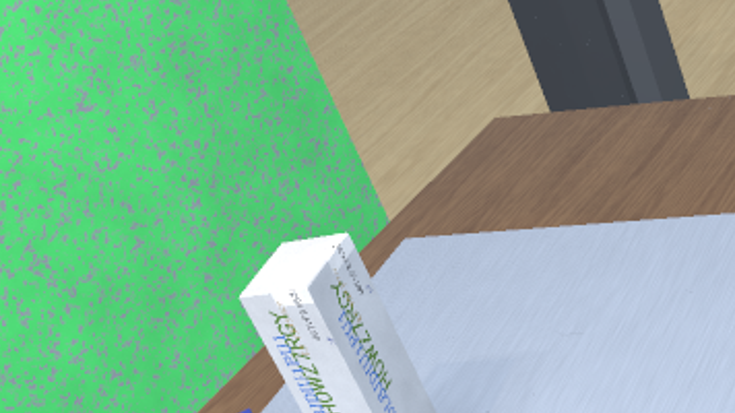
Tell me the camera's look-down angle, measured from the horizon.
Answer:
23°
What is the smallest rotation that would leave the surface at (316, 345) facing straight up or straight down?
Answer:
90°
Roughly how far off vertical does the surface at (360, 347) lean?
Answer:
0°
